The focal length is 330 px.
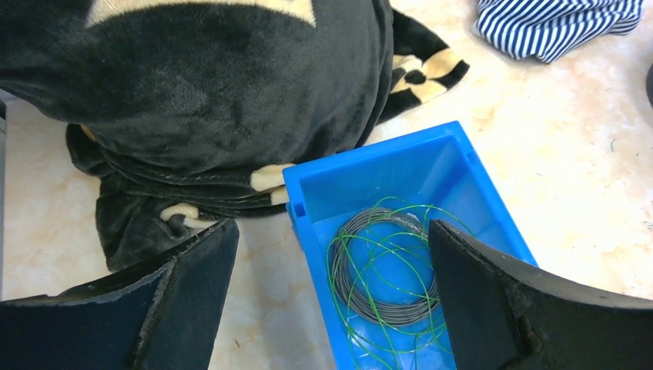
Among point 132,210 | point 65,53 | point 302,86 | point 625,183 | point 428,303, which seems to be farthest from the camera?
point 625,183

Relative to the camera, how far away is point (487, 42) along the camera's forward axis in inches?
18.24

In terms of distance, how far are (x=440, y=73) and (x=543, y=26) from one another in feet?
0.50

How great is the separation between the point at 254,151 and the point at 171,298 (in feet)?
0.73

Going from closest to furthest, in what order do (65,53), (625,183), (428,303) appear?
(65,53), (428,303), (625,183)

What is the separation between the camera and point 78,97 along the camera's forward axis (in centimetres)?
21.1

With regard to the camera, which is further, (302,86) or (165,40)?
(302,86)

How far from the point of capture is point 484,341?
0.09 metres

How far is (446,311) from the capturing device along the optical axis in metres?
0.13

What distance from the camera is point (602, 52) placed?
1.489 feet

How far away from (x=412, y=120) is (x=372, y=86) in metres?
0.10

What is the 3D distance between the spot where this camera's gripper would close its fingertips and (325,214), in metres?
0.19

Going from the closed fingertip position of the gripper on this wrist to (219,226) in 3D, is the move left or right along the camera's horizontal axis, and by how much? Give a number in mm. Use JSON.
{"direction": "left", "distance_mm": 44}

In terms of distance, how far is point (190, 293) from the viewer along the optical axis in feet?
0.33

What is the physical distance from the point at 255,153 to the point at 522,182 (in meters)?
0.29

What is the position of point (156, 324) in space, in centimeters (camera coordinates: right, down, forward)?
(-4.4, 3.5, 8.2)

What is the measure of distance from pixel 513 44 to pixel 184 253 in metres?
0.48

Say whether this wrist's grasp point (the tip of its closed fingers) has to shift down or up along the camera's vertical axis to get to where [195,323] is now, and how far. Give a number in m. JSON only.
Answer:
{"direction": "down", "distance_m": 0.024}

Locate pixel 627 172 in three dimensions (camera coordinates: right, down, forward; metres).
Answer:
(0.339, -0.015, 0.377)

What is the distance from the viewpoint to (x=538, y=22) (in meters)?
0.44

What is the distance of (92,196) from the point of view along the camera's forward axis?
37.2 cm

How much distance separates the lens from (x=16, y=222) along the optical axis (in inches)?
14.20

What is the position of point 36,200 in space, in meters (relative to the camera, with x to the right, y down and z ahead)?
(-0.333, 0.018, 0.371)

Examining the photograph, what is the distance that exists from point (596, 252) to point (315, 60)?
0.34m

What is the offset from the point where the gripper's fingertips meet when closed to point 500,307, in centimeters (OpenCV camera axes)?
(4.3, 1.2, -6.5)

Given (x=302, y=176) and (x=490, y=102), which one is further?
(x=490, y=102)

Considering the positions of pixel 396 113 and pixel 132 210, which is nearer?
pixel 132 210
